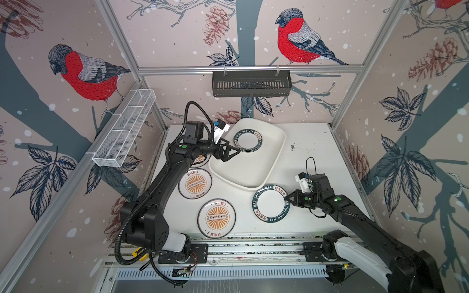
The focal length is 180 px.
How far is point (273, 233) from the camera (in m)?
0.81
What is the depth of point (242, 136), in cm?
114.6
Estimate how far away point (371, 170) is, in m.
0.91
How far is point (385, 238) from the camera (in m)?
0.47
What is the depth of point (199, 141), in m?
0.67
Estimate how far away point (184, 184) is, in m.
0.96
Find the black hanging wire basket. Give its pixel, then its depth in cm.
(235, 85), 107.0 cm
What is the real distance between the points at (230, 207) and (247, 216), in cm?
9.2
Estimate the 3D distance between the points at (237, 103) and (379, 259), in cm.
95.7
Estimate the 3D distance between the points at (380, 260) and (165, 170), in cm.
66.5
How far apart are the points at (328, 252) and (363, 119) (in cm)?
70.1
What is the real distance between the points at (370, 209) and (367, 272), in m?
0.50
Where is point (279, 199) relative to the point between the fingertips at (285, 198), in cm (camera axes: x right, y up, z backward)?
-3.0, -0.8, -0.8
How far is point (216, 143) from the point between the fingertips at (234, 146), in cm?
10.4
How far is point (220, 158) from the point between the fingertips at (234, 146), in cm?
10.5
